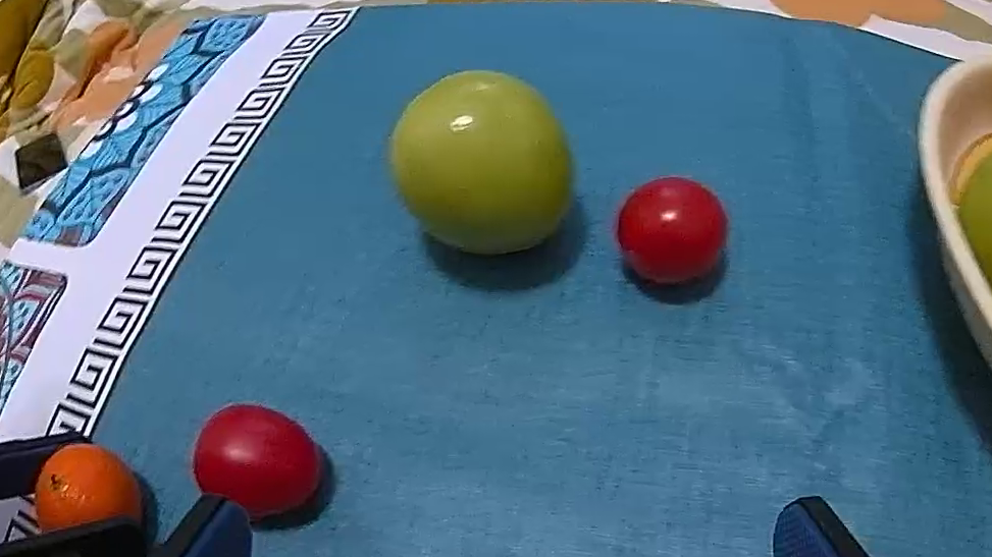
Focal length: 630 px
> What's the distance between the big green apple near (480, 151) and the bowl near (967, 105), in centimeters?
Roughly 17.9 cm in a straight line.
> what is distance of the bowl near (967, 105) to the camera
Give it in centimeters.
17.2 cm.
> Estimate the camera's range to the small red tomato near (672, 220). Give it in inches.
Around 6.5 in.
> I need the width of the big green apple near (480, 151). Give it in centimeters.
About 4.8 cm.
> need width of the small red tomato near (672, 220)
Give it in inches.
Looks like 1.2 in.
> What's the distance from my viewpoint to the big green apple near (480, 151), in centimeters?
That's 15.9 cm.
